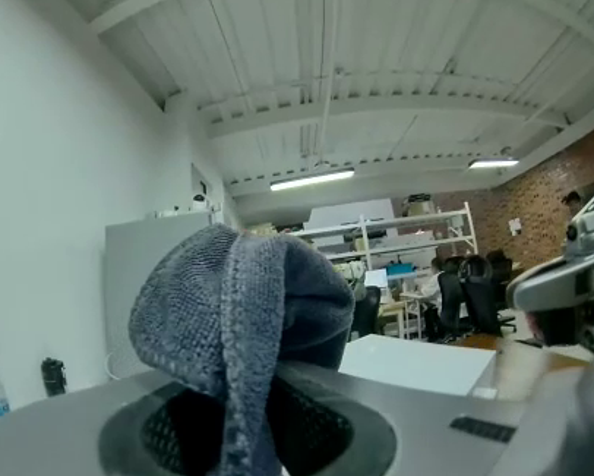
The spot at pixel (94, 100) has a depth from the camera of 761mm.
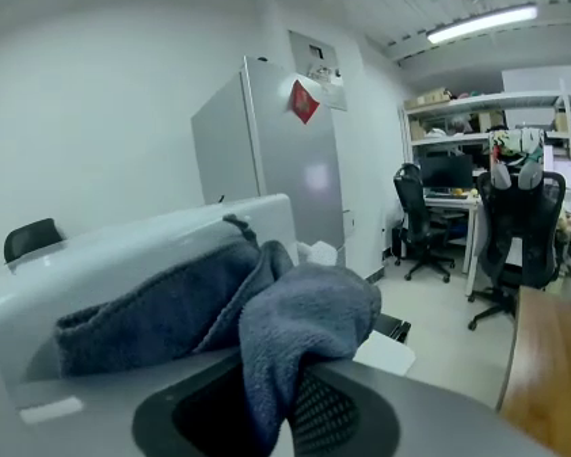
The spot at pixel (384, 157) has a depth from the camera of 2173mm.
